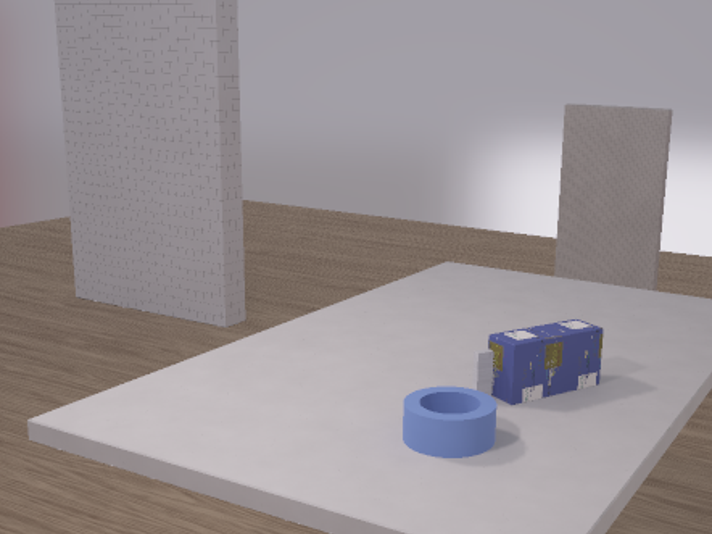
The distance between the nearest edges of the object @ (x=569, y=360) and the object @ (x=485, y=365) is 0.010 meters.
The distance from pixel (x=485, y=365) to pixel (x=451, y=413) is 0.110 meters.
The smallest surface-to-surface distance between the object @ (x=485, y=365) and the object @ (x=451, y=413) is 0.074 meters.
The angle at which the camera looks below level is 13°.
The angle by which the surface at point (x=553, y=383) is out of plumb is 0°.
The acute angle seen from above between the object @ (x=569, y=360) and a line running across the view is 29°.
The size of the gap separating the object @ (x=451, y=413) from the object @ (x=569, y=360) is 0.089 meters.
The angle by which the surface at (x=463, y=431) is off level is 90°.
